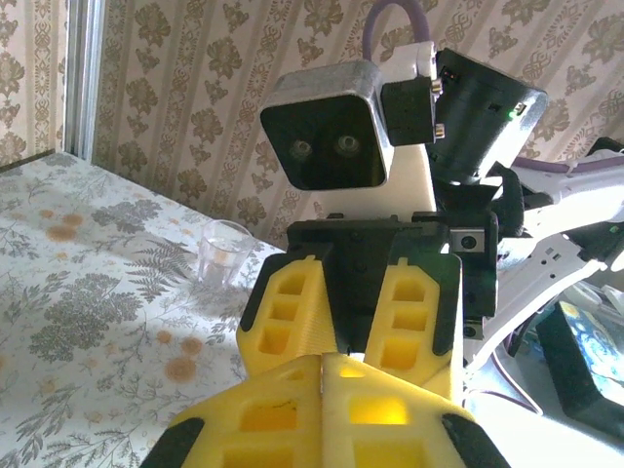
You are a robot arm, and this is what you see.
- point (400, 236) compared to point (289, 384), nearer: point (289, 384)
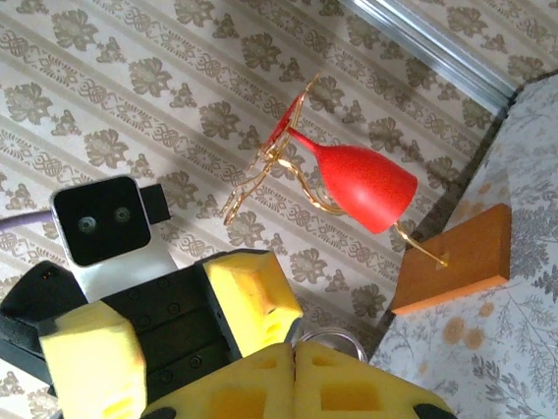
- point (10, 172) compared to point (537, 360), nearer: point (537, 360)
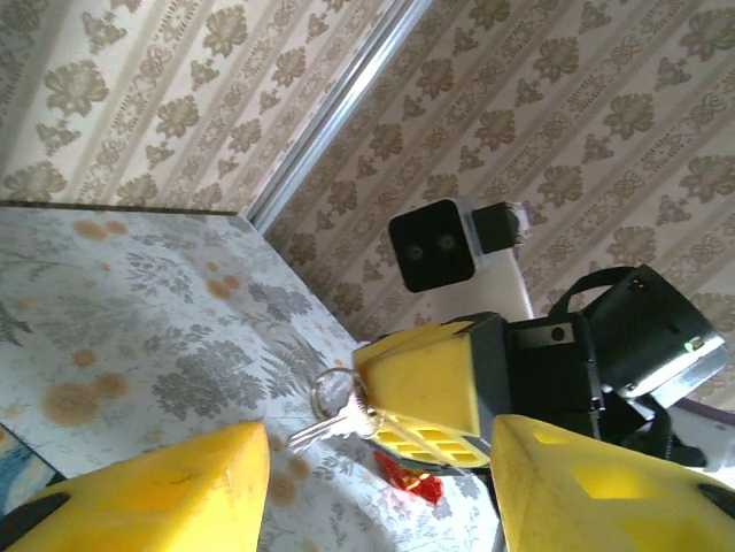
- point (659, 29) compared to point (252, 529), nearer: point (252, 529)
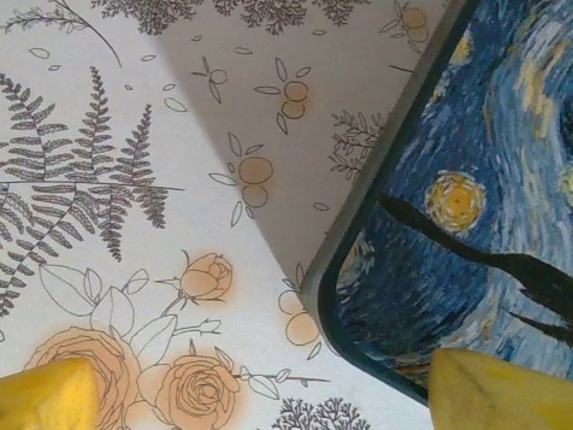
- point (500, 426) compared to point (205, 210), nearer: point (500, 426)
